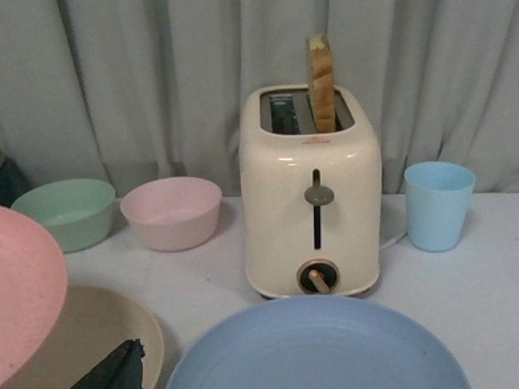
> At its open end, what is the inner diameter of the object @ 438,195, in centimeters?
7.1 centimeters
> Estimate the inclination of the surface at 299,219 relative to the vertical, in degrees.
4°
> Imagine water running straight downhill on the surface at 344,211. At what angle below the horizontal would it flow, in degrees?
85°
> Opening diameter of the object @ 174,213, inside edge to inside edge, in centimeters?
10.8 centimeters
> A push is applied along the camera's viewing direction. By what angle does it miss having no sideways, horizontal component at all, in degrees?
63°
